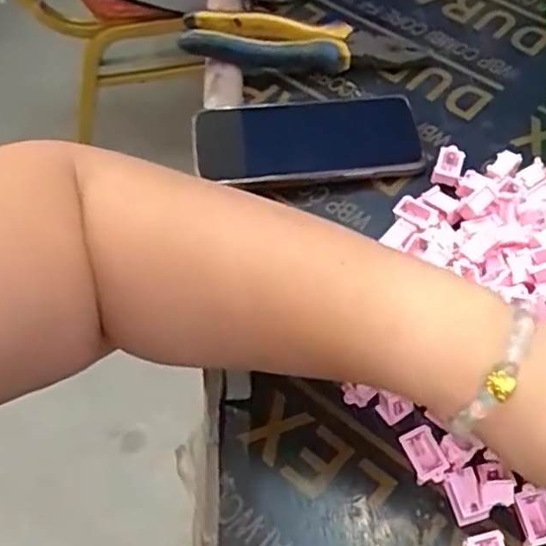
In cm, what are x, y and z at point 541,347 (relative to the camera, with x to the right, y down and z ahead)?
(11.4, 3.1, 26.8)

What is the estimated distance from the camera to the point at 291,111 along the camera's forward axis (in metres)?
0.51

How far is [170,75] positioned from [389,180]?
820 mm

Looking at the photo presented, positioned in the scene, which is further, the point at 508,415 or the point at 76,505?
the point at 76,505

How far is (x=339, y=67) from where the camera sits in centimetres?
53.5

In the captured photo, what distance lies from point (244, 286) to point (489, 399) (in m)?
0.12

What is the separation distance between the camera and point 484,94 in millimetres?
518

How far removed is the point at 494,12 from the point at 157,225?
1.350 feet

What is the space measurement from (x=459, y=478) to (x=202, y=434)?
0.15m

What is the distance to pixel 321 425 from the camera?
382 mm

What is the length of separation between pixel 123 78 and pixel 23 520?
2.438 ft

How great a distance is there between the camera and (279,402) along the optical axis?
394 millimetres

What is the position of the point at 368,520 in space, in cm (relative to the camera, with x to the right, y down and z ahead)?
(5.2, 13.2, 34.9)

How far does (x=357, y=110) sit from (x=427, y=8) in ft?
0.51

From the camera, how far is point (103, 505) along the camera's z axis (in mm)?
1083

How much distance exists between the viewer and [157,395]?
1104 mm

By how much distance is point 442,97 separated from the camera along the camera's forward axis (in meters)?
0.52

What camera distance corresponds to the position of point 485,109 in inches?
20.05

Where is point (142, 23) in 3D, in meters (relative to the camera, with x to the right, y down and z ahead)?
(-0.202, -0.399, 1.117)
